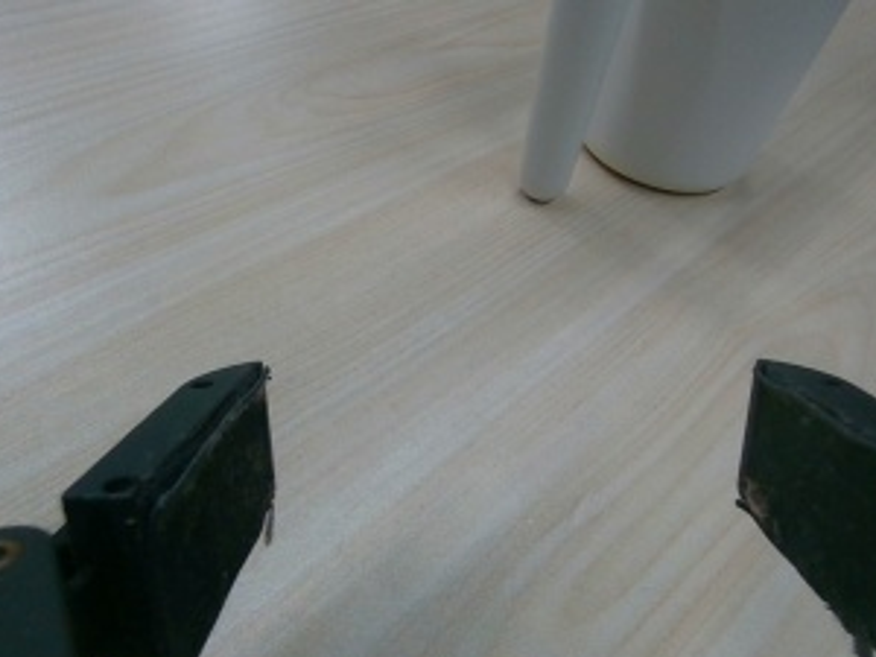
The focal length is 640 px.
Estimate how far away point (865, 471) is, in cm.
7.0
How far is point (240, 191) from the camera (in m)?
0.206
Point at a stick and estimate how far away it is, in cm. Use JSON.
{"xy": [565, 100], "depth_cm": 19.5}
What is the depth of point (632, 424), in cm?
17.0
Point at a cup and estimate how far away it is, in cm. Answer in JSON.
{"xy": [699, 89], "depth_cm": 21.4}
